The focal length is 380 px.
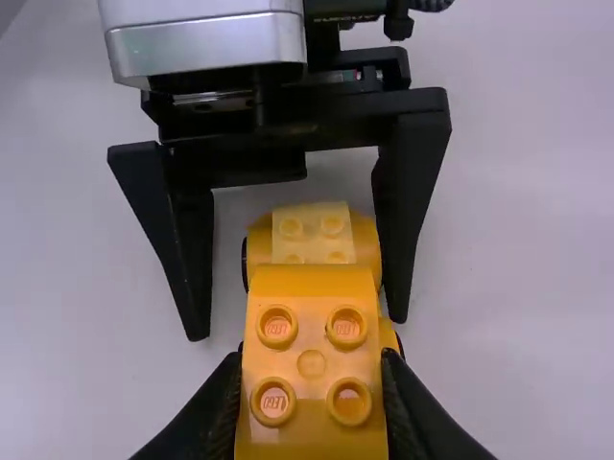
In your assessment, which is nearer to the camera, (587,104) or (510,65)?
(587,104)

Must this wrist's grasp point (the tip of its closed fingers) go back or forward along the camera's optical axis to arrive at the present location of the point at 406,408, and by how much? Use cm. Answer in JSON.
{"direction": "back", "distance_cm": 3.0}

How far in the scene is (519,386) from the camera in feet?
0.496

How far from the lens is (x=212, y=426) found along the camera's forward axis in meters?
0.062

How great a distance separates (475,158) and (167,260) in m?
0.179

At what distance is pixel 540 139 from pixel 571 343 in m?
0.128

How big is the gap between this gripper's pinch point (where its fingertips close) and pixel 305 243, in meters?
0.060

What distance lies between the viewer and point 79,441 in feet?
0.478

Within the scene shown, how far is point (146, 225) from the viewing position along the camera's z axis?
13.7 cm

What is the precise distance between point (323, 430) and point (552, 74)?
0.295 metres

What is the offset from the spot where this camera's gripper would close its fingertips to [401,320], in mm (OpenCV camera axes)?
(38, 1, 60)

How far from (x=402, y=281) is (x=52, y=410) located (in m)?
0.151

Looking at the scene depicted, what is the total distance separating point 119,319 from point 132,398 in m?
0.037

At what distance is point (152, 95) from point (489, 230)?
16.7 cm

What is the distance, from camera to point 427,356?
15.9cm

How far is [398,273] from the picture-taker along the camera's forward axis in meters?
0.145

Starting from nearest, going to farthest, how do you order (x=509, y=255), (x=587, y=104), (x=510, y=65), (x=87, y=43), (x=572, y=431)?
(x=572, y=431), (x=509, y=255), (x=587, y=104), (x=510, y=65), (x=87, y=43)

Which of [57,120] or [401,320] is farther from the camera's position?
[57,120]

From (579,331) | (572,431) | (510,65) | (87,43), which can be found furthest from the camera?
(87,43)

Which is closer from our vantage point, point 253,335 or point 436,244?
point 253,335

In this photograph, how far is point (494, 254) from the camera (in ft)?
0.608

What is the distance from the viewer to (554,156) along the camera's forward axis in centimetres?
21.9

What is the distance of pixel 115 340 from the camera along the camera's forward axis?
0.167 m

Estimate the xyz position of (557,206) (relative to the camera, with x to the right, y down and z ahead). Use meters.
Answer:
(0.134, -0.015, 0.200)

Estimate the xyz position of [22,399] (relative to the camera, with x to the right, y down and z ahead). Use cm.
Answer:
(-11.9, 6.9, 15.5)

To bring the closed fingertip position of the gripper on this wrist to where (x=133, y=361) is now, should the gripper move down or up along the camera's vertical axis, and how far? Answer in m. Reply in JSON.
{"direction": "down", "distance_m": 0.020}

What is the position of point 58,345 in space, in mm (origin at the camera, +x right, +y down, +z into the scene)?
(-112, 50, 167)
